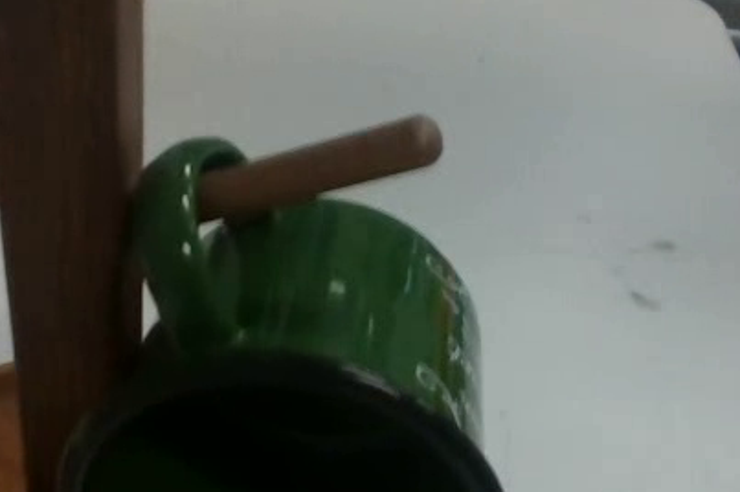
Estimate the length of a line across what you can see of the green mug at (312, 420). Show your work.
Real size ~ 7.0 cm
Edges: (137, 373), (490, 468)
Size in the image = sqrt((490 - 137)**2 + (468 - 373)**2) = 366 px
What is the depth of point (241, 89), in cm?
53.1
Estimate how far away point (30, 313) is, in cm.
22.8
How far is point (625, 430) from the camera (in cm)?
40.6
